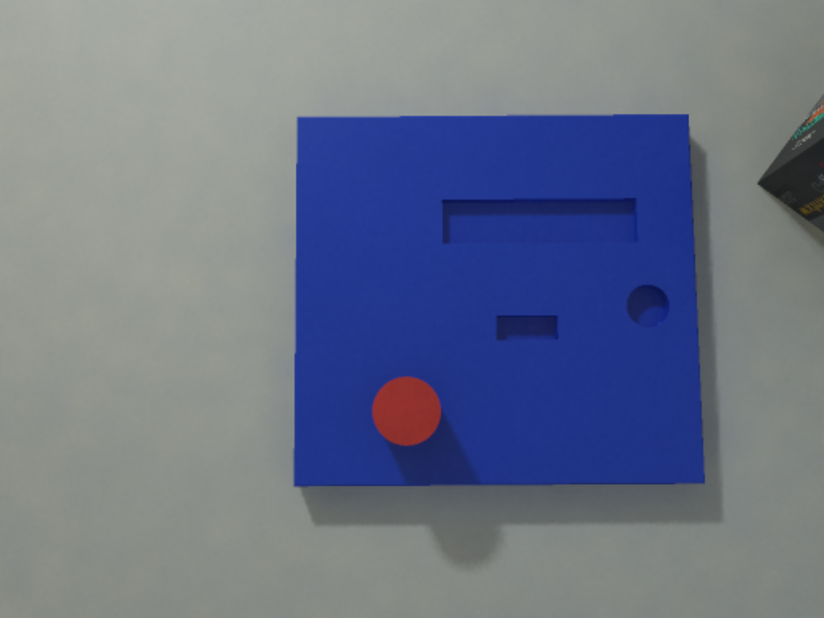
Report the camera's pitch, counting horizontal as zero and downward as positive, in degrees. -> 83 deg
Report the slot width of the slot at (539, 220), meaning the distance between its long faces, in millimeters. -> 15 millimeters
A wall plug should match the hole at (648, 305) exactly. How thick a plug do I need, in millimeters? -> 14 millimeters
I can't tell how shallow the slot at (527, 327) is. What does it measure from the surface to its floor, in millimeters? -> 6 millimeters
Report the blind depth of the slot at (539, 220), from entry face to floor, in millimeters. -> 5 millimeters
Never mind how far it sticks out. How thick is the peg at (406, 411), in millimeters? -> 20 millimeters
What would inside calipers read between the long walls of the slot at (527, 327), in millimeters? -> 8 millimeters
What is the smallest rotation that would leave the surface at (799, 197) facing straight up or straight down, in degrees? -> 90 deg
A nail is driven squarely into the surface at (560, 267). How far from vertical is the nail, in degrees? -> 0 deg
